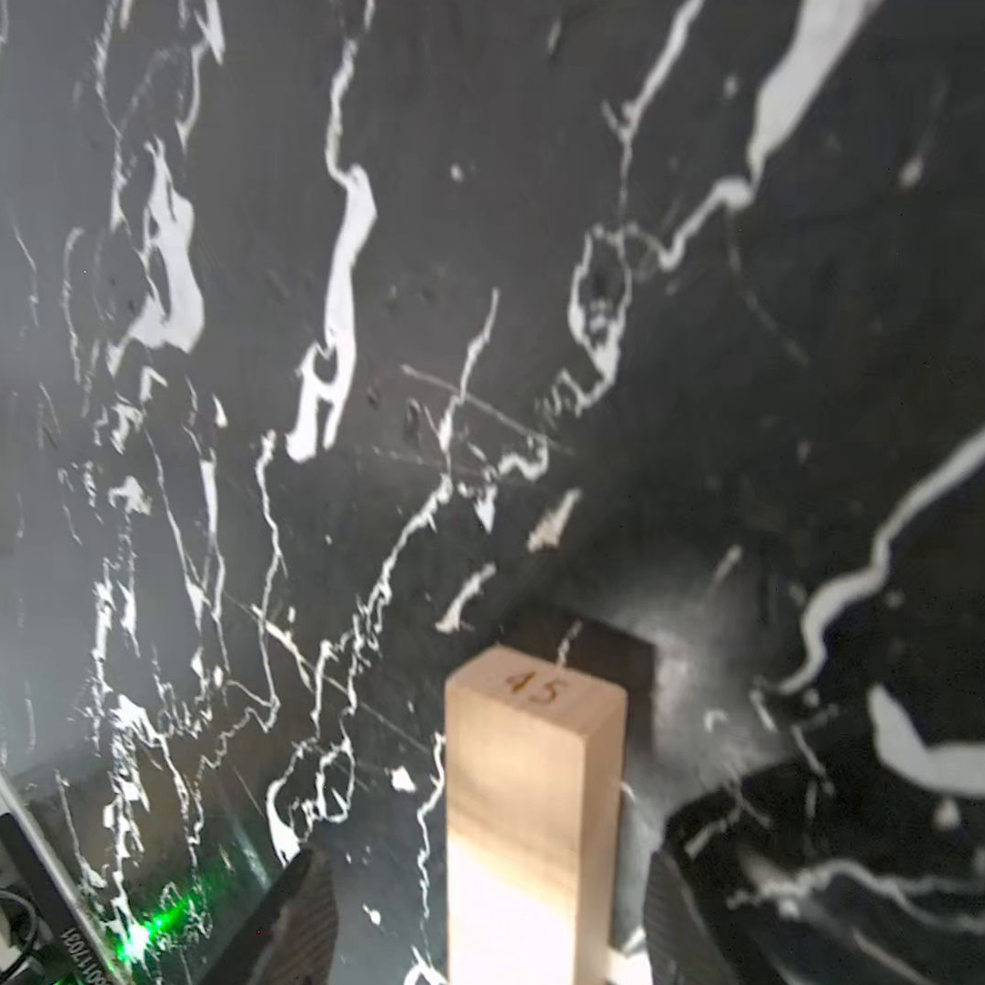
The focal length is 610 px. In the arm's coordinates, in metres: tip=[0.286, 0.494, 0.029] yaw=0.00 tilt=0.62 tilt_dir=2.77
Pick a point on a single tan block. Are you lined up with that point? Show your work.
Single tan block: pixel (533, 828)
Spot straight below the gripper: (497, 877)
Offset right in the picture ≈ 0.008 m
Offset up in the picture ≈ 0.014 m
Picture right, in the arm's axes = (cos(yaw), sin(yaw)) = (cos(0.00), sin(0.00)) = (1.000, 0.000)
Picture up, in the arm's axes = (-sin(yaw), cos(yaw)) = (0.000, 1.000)
Move = offset right × picture right + offset up × picture up = 0.008 × (1.000, 0.000) + 0.014 × (0.000, 1.000) = (0.008, 0.014) m
Target = tip + move = (0.286, 0.494) + (0.008, 0.014) = (0.294, 0.508) m
Length of the move = √(0.008² + 0.014²) = 0.016 m
Lined up (within 0.02 m)? 0.016 < 0.02, so yes
